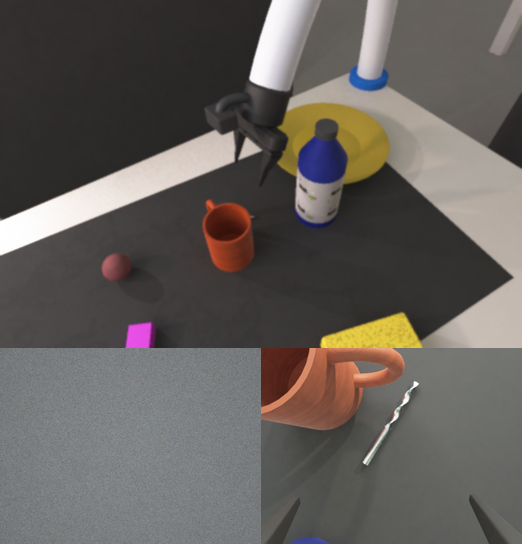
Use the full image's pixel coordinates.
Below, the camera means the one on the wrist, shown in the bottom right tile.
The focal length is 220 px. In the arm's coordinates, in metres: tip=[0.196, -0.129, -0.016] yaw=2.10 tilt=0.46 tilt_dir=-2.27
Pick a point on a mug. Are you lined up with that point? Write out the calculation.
Mug: pixel (279, 368)
Where the gripper would land: (401, 476)
Offset right in the image ≈ -0.090 m
Offset up in the image ≈ 0.083 m
Image right, in the arm's axes = (cos(yaw), sin(yaw)) = (cos(2.10), sin(2.10)) = (-0.505, 0.863)
Image up, in the arm's axes = (-sin(yaw), cos(yaw)) = (-0.863, -0.505)
Move = offset right · image right + offset up · image up = -0.090 · (-0.505, 0.863) + 0.083 · (-0.863, -0.505) = (-0.026, -0.120) m
New position = tip + move = (0.196, -0.129) + (-0.026, -0.120) = (0.170, -0.249) m
Length of the move = √((-0.026)² + (-0.120)²) = 0.123 m
Lined up (within 0.02 m)? 0.123 ≥ 0.02, so no
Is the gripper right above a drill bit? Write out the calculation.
Drill bit: pixel (388, 426)
Where the gripper would land: (401, 476)
Offset right in the image ≈ -0.009 m
Offset up in the image ≈ 0.039 m
Image right, in the arm's axes = (cos(yaw), sin(yaw)) = (cos(2.10), sin(2.10)) = (-0.505, 0.863)
Image up, in the arm's axes = (-sin(yaw), cos(yaw)) = (-0.863, -0.505)
Move = offset right · image right + offset up · image up = -0.009 · (-0.505, 0.863) + 0.039 · (-0.863, -0.505) = (-0.029, -0.027) m
New position = tip + move = (0.196, -0.129) + (-0.029, -0.027) = (0.167, -0.156) m
Length of the move = √((-0.029)² + (-0.027)²) = 0.040 m
Lined up (within 0.02 m)? 0.040 ≥ 0.02, so no
